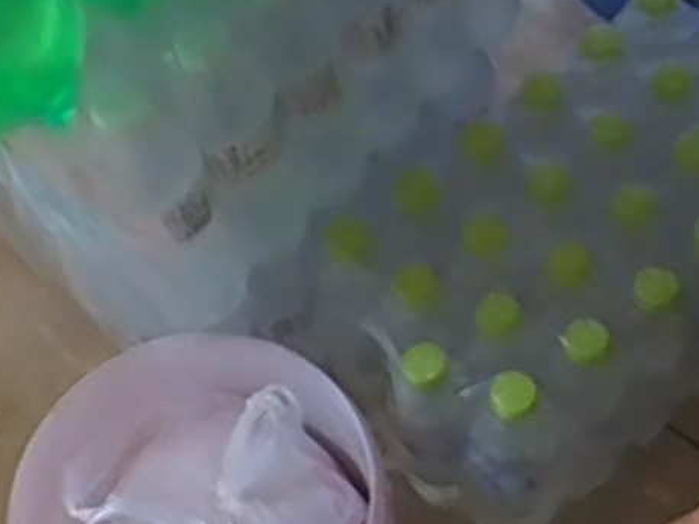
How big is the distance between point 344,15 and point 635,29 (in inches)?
11.91

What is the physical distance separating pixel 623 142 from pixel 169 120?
35.2 centimetres

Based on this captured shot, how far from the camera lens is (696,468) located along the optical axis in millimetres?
946

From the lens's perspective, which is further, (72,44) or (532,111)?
(532,111)

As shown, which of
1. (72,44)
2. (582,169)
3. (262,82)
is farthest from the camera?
(582,169)

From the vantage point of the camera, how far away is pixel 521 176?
2.913 ft

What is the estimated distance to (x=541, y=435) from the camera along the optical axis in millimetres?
801

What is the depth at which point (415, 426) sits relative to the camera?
2.672 ft

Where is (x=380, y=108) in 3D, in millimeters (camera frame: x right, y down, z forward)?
(22, -106, 818)

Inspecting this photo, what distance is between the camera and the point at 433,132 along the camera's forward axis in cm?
88.9

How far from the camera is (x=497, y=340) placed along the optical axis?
80.4cm

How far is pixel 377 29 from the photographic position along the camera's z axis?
768 millimetres

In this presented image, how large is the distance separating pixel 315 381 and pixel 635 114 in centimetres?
31.0

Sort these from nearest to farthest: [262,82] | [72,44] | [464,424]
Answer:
1. [72,44]
2. [262,82]
3. [464,424]

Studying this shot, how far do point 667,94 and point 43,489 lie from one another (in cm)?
52.4

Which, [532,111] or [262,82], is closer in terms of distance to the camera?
[262,82]

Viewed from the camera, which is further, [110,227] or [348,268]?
[348,268]

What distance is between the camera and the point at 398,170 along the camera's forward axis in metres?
0.865

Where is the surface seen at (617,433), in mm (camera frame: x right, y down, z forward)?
(217, 139, 929)

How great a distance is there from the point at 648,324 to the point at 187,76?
34.9 cm

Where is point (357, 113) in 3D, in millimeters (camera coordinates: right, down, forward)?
(6, -100, 797)

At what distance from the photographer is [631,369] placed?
0.823 m

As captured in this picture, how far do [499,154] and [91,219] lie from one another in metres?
0.308
